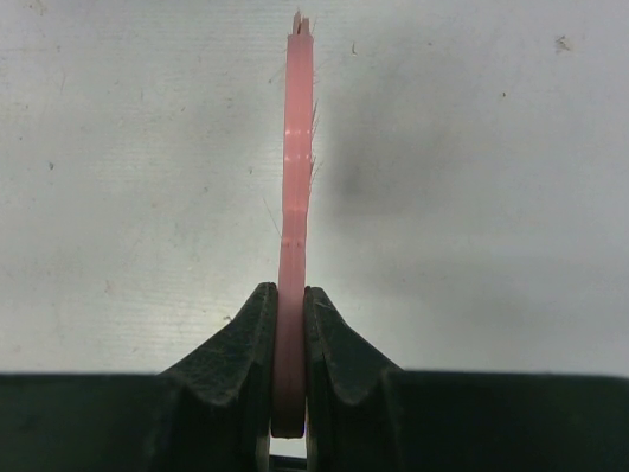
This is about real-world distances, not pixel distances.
line length the spot at pixel (237, 349) to the spot at pixel (450, 363): 29.2 centimetres
the spot at pixel (109, 154) distance from lens: 36.2 centimetres
dist the spot at pixel (26, 165) to the spot at pixel (109, 154): 7.3 centimetres
